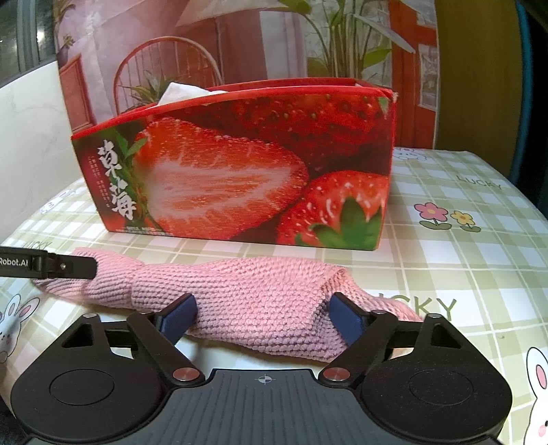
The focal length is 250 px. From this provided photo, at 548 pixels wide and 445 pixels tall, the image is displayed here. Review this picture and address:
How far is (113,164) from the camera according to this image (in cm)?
21.8

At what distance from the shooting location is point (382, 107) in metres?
0.14

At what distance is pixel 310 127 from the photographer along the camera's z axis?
0.16 metres

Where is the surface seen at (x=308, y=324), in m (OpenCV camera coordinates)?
(0.021, 0.040, 0.114)

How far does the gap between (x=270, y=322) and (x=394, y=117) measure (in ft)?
0.48

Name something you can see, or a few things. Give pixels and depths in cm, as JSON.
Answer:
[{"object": "box", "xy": [240, 171], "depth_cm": 19.2}]

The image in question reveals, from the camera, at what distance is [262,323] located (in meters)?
0.12

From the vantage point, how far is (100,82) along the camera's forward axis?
631mm

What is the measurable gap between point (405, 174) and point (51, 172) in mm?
1338

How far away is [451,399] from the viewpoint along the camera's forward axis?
38 mm

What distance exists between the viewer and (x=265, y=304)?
0.13m

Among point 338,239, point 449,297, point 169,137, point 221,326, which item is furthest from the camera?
point 338,239

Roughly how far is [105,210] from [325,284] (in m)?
0.26

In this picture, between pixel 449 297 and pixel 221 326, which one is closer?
pixel 221 326

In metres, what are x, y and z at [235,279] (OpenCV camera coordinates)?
(-0.016, 0.022, 0.140)

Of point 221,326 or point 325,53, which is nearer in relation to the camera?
point 221,326

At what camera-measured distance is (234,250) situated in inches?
9.11

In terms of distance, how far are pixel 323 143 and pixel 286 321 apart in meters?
0.12
